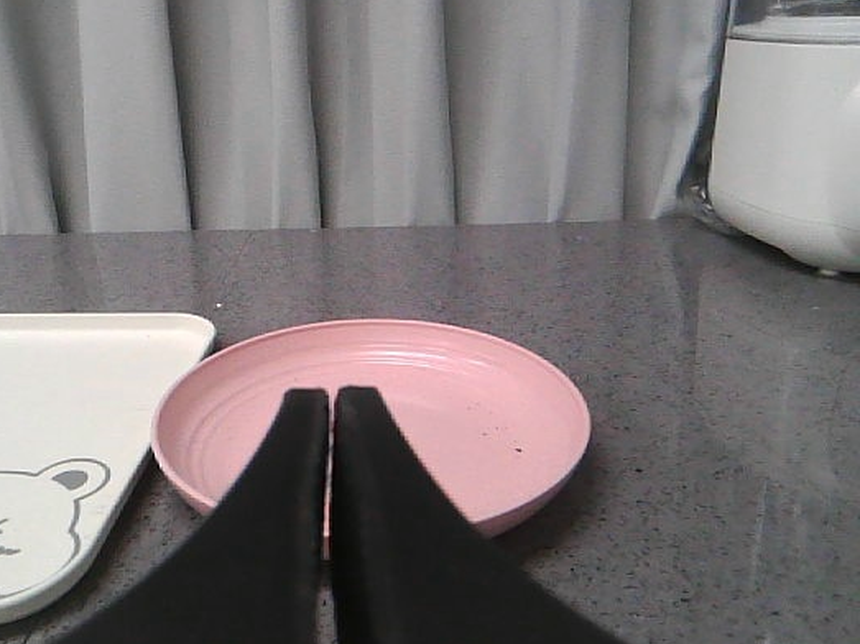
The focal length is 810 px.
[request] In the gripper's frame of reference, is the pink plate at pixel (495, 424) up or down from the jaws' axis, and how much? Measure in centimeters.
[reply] 15.6 down
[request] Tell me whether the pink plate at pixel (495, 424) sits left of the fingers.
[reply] no
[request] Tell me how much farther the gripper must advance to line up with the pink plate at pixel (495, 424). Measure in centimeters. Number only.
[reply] 24.2
